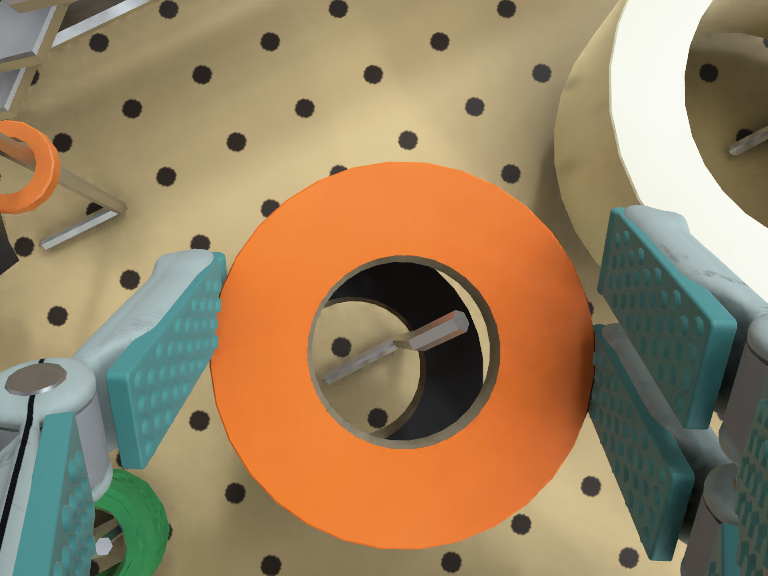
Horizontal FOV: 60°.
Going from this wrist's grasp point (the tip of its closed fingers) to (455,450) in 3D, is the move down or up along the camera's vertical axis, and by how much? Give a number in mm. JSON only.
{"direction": "down", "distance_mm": 25}

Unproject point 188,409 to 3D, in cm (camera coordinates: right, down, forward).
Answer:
(-6.2, 3.9, 21.4)

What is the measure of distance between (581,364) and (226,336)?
7.3 centimetres

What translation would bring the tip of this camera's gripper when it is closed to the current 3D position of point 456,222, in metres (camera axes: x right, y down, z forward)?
(0.011, -0.022, 0.010)

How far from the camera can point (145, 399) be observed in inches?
4.04

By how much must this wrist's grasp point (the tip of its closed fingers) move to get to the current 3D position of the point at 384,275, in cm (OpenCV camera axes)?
(-0.5, -1.1, 3.4)

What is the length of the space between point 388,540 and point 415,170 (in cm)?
7.6

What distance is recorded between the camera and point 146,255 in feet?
0.71

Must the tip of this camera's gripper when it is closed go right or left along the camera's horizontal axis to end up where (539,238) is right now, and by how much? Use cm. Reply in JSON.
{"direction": "right", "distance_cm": 2.8}

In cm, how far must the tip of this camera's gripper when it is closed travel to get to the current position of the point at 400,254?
1.8

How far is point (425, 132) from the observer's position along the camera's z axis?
223 millimetres

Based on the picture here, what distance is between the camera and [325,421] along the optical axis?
0.14 metres

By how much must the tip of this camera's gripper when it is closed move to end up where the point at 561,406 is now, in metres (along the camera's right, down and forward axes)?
(0.032, 0.016, 0.008)

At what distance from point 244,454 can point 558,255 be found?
3.02 inches

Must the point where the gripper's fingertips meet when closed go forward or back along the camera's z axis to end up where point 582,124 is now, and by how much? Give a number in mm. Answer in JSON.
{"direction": "forward", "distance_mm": 49}

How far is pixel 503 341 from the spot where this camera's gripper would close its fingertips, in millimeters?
22

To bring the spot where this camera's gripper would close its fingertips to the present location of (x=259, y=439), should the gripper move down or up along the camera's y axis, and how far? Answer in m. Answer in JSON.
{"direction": "down", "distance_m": 0.023}

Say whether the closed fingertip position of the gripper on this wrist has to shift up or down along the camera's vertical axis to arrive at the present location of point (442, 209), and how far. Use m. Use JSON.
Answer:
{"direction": "up", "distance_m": 0.025}

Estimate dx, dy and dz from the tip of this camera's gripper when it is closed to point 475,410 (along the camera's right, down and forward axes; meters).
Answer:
(0.015, 0.018, 0.012)

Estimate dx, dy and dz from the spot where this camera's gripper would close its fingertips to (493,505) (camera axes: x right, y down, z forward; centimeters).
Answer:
(1.8, 3.6, 0.6)
